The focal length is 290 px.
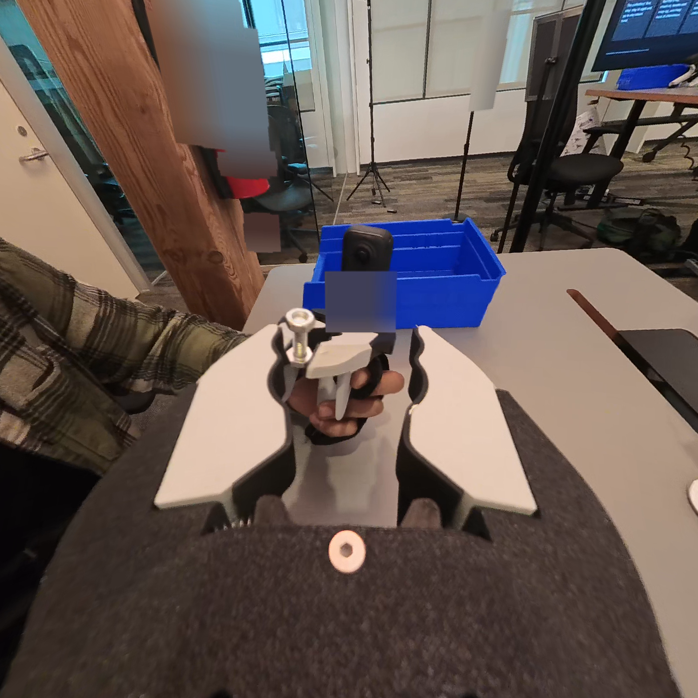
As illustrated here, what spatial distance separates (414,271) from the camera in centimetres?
61.3

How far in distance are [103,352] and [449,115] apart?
5.221 m

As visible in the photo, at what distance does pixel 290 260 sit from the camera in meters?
2.352

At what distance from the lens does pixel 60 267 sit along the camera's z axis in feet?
5.340

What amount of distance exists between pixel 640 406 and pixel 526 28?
5.398 m

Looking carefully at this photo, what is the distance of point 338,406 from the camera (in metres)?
0.198

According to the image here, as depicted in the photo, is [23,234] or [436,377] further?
[23,234]

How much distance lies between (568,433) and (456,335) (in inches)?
7.69

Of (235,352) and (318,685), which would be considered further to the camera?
(235,352)

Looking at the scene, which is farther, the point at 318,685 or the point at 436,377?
the point at 436,377

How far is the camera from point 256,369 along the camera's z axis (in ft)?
0.317

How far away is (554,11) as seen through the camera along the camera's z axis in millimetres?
3478

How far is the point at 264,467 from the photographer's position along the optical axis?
0.218ft

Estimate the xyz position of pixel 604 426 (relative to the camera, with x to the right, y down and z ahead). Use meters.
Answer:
(0.291, 0.088, 0.334)

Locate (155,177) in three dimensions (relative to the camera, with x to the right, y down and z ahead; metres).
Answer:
(-0.388, -0.343, 0.586)

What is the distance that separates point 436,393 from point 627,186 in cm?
441.3

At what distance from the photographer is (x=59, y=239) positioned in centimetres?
162.5
